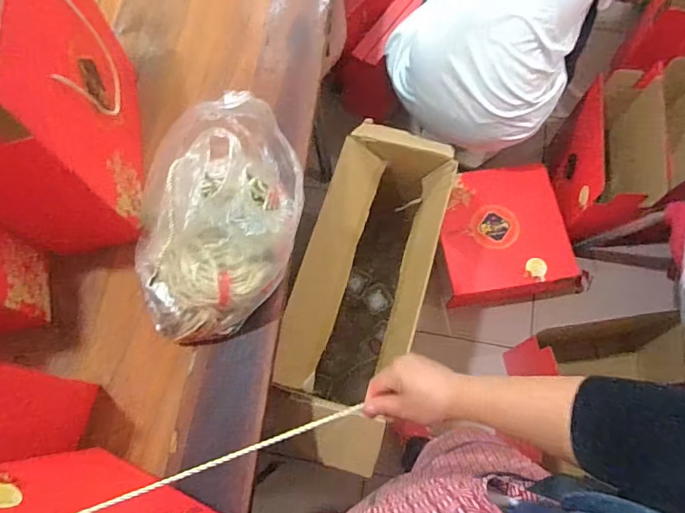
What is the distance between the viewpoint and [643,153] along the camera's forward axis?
1.286 m

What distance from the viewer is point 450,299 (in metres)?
1.338

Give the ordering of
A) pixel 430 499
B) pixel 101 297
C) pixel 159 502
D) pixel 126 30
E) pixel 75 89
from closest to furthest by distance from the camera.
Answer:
pixel 430 499
pixel 159 502
pixel 75 89
pixel 101 297
pixel 126 30

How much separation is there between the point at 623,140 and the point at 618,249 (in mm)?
308

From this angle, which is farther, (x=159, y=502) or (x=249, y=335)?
(x=249, y=335)

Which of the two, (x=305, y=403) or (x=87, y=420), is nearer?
(x=87, y=420)

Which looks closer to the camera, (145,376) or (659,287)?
(145,376)

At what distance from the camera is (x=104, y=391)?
699 mm

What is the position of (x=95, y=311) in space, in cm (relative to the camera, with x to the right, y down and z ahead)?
(-39.1, 8.9, 75.1)

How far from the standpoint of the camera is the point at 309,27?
934 mm

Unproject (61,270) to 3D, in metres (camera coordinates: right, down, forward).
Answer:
(-0.448, 0.025, 0.761)

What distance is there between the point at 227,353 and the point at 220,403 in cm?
7.4

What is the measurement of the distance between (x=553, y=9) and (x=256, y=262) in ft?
2.620

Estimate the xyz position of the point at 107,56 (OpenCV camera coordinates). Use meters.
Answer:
(-0.349, -0.293, 0.722)

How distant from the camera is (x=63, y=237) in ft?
2.495

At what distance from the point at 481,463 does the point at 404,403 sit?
0.131 m

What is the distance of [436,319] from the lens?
1343mm

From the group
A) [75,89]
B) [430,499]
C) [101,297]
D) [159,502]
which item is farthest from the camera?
[101,297]

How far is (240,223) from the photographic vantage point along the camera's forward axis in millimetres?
629

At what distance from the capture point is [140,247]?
697 mm

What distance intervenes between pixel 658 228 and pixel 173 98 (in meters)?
1.166

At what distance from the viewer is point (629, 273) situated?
1.343 m

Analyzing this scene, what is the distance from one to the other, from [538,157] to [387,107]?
561 mm
